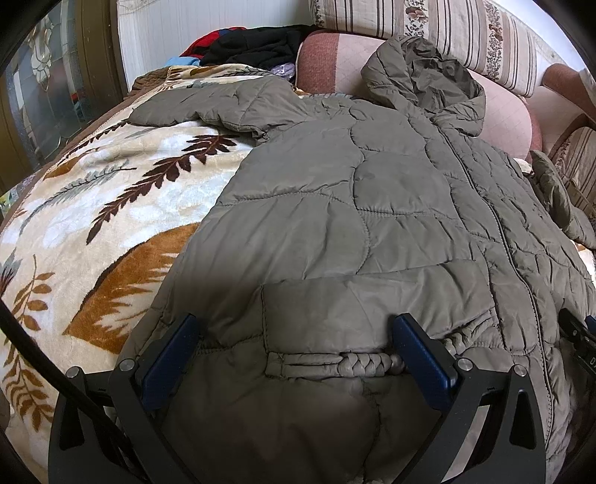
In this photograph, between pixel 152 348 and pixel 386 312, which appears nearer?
pixel 152 348

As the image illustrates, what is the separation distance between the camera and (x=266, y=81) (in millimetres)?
256

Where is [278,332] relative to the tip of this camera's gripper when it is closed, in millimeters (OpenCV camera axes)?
(-8, 3, -32)

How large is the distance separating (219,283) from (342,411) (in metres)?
0.086

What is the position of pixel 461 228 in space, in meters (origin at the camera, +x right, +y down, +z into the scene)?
(0.125, -0.015, 0.140)

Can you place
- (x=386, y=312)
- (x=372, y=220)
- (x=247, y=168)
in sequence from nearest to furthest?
(x=386, y=312), (x=372, y=220), (x=247, y=168)

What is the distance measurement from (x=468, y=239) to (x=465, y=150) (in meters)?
0.232

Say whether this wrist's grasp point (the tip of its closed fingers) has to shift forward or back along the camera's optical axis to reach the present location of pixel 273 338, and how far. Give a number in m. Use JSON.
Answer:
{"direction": "back", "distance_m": 0.033}

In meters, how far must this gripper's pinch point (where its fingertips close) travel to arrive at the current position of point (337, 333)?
0.039

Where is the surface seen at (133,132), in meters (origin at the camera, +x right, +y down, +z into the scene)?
(-0.314, -0.225, 0.315)

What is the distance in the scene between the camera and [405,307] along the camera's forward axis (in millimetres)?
103

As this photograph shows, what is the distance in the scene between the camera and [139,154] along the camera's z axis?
23.0 centimetres

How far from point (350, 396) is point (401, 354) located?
30 millimetres

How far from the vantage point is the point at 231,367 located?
91 mm

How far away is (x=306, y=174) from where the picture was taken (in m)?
0.166

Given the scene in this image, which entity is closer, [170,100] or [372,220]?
[372,220]

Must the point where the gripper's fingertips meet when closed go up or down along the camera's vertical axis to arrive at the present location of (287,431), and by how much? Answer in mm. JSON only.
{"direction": "down", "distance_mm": 37}

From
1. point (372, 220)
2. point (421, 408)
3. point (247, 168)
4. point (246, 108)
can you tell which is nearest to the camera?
point (421, 408)

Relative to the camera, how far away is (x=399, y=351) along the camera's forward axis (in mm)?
90

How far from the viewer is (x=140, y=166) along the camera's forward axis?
8.54 inches

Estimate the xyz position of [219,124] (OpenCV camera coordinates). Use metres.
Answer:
(-0.099, -0.161, 0.254)

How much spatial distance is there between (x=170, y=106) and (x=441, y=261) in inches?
18.46

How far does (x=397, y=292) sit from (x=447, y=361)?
0.048m

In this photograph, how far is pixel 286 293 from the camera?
0.110 m

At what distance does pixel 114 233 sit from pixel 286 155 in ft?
0.546

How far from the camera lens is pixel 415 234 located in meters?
0.133

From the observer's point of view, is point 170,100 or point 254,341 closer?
point 254,341
